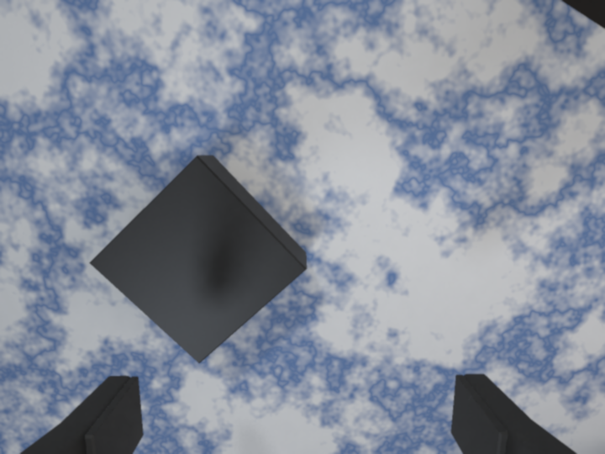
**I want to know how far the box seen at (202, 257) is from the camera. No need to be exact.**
6in

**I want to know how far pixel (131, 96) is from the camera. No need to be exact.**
7in

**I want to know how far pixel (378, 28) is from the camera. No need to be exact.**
6in

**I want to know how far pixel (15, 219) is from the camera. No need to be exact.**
7in

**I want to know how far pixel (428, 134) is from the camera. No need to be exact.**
7in

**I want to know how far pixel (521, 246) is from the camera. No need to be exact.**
7in

